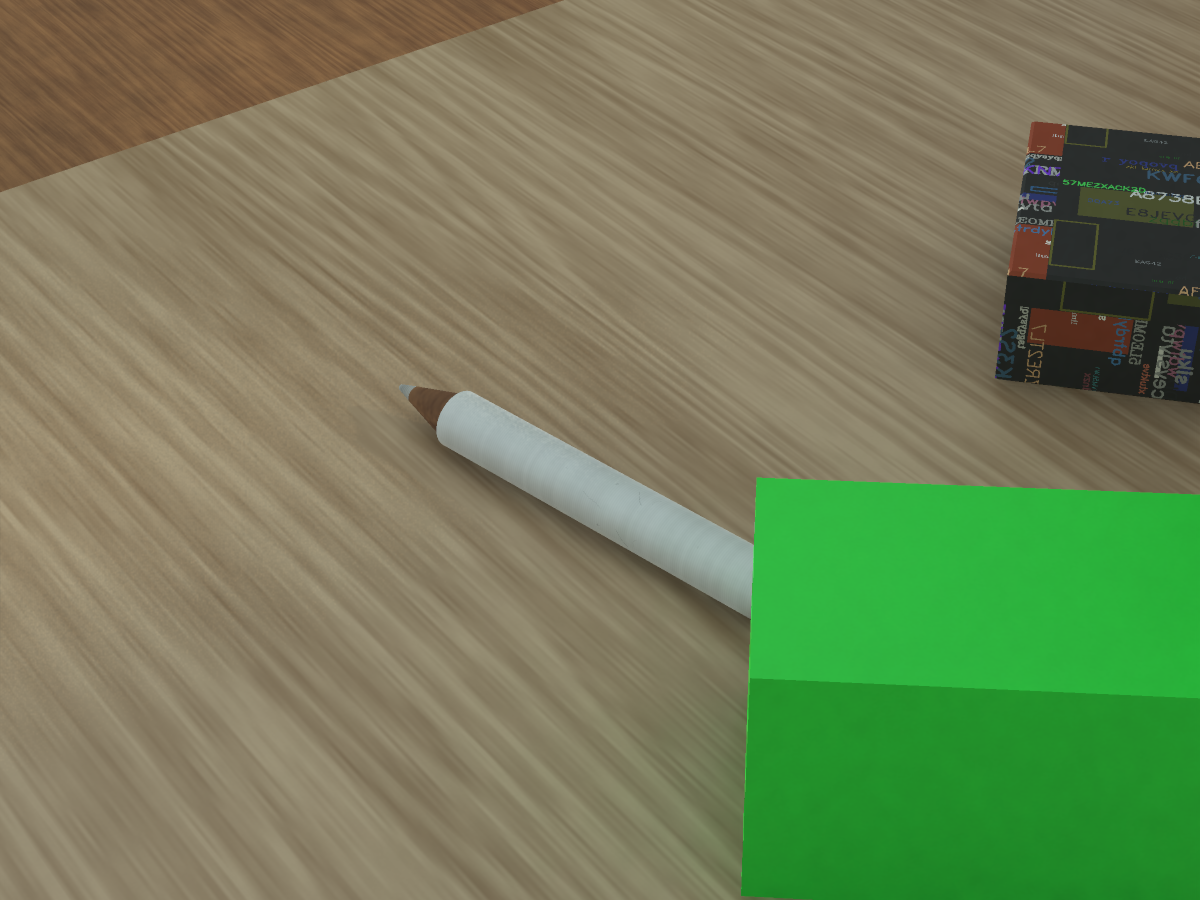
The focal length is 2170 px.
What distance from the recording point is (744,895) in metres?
0.377

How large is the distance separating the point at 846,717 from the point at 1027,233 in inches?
7.05

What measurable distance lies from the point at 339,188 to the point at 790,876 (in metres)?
0.262

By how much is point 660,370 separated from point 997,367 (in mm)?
77

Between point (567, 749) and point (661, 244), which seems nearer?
point (567, 749)

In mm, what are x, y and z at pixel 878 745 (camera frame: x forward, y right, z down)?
(352, 45, 48)

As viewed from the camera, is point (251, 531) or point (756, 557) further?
point (251, 531)

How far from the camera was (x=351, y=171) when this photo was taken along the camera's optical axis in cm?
57.5

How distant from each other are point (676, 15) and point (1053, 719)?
34.9 cm

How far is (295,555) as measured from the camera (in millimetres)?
451

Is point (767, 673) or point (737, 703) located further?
point (737, 703)

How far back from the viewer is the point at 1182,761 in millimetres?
349

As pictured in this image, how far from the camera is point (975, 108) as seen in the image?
0.598 metres

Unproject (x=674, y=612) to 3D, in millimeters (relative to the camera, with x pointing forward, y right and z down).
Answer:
(435, 15, 33)

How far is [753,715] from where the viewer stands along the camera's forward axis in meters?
0.350

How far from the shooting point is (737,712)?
1.354 feet

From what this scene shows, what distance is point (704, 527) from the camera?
0.436 meters
